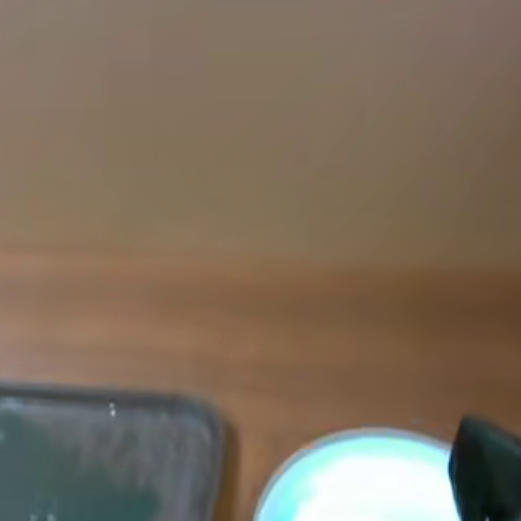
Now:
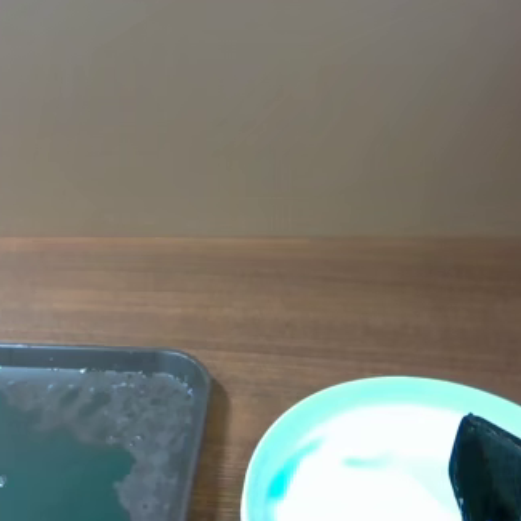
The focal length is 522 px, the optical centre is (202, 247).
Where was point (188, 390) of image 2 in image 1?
[206, 434]
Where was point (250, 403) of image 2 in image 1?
[260, 446]
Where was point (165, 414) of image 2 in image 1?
[187, 457]
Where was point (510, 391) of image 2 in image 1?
hidden
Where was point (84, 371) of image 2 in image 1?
[114, 411]
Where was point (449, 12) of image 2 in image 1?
[454, 68]
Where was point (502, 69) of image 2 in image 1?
[503, 121]
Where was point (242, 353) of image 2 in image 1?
[254, 395]
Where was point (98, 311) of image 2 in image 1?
[124, 346]
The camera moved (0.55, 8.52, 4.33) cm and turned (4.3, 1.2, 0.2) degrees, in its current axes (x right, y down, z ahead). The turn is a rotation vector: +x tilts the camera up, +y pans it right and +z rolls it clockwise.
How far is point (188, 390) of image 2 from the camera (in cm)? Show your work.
Match in image 1: (206, 434)
Lens distortion: small
Corrected for the turn = (206, 434) rotated by (-4.3, -1.2, -0.2) degrees = (196, 480)
Parallax in y = 480 - 390 = 90 px
Pixels from centre = 480 - 247 = 233 px
Depth = (focal length * move down - pixels from centre * move ahead) / parallax = (522 * 8.52 - 233 * 4.33) / 90 = (4447.44 - 1008.89) / 90 = 3438.55 / 90 = 38.2 cm
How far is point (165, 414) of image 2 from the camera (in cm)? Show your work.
Match in image 1: (187, 457)
Lens distortion: small
Corrected for the turn = (187, 457) rotated by (-4.3, -1.2, -0.2) degrees = (176, 504)
Parallax in y = 504 - 414 = 90 px
Pixels from centre = 504 - 247 = 257 px
Depth = (focal length * move down - pixels from centre * move ahead) / parallax = (522 * 8.52 - 257 * 4.33) / 90 = (4447.44 - 1112.81) / 90 = 3334.63 / 90 = 37.1 cm
